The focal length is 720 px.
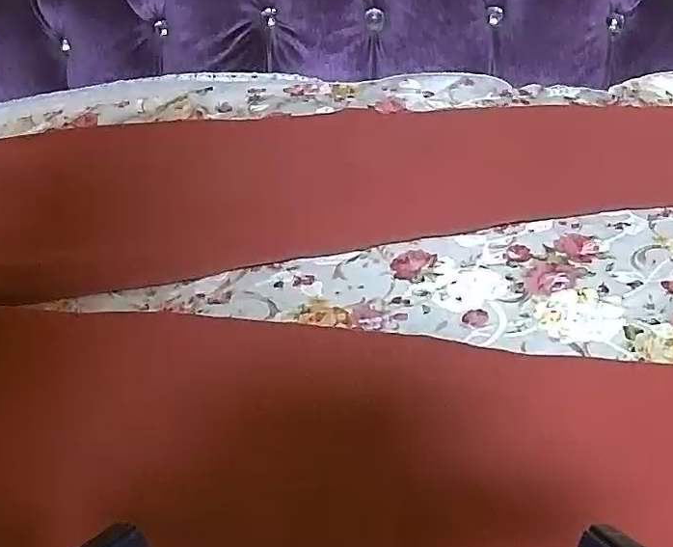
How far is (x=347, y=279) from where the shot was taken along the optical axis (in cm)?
36.5

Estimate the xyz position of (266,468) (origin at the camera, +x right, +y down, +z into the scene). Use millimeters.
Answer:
(-28, 75, 272)

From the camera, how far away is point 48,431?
293 mm

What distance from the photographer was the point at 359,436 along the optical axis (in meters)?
0.279

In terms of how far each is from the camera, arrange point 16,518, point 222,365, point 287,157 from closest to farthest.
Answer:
point 16,518
point 222,365
point 287,157

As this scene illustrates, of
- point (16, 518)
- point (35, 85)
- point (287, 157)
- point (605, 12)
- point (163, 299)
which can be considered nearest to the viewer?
point (16, 518)

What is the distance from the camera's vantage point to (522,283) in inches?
13.80

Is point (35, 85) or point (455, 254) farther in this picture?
point (35, 85)

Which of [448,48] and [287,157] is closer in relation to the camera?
[287,157]

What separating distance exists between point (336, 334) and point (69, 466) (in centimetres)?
13.1

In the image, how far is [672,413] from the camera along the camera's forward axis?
27.3 centimetres

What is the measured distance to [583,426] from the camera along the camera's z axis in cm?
27.3

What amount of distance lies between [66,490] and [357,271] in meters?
0.180

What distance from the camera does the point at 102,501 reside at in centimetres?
26.6

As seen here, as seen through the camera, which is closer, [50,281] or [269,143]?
[50,281]

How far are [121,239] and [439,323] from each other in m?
0.194

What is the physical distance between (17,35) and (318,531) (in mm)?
578

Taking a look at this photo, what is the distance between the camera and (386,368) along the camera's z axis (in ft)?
0.996

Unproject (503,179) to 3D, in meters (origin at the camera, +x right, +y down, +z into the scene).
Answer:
(0.101, -0.059, 0.432)

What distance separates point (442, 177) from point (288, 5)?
23.8 cm

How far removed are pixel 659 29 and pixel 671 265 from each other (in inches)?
11.96

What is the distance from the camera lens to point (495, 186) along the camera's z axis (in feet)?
1.393

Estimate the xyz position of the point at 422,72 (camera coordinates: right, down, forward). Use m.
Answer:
(0.070, -0.168, 0.583)
